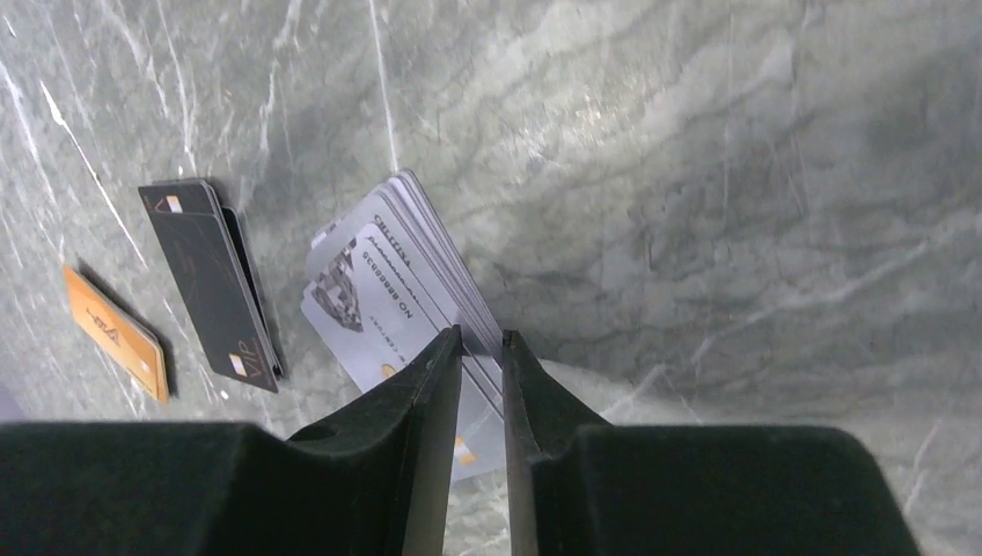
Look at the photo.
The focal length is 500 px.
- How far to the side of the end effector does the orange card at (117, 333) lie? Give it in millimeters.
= left by 226
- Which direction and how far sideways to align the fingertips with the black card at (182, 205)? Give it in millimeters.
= left by 126
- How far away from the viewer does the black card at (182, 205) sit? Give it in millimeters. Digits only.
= 206
